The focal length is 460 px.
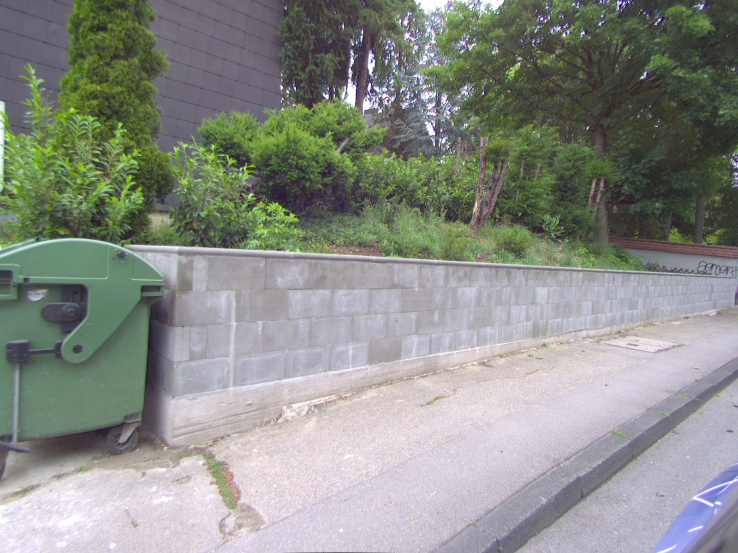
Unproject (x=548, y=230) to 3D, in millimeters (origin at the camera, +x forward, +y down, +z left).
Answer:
(13285, -1254, -5057)

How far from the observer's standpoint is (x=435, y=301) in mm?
5319

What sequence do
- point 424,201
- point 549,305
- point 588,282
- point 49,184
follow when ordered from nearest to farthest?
point 49,184
point 549,305
point 588,282
point 424,201

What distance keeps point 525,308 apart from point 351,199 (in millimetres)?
3725

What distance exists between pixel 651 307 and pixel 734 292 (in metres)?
9.43

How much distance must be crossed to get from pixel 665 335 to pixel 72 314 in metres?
9.99

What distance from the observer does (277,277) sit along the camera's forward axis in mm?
3811

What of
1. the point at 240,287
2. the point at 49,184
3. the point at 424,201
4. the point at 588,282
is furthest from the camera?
the point at 424,201

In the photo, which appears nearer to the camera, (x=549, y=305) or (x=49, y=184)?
(x=49, y=184)

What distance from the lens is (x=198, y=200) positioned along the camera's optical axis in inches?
186

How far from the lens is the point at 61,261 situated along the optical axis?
2638 millimetres

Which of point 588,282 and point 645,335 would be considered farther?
point 645,335

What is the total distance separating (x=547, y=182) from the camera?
14065mm

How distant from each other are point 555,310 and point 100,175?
259 inches

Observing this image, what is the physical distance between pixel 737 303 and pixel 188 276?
21014 mm

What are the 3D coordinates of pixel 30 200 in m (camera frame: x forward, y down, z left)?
(3.71, -0.62, 2.88)

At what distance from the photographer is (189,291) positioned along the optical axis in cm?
327

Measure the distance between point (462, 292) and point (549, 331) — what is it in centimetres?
242

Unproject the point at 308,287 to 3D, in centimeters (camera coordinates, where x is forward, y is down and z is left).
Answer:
(407, 9, 54)

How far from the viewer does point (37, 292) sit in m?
2.62

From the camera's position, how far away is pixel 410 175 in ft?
34.4

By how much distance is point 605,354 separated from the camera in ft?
22.8
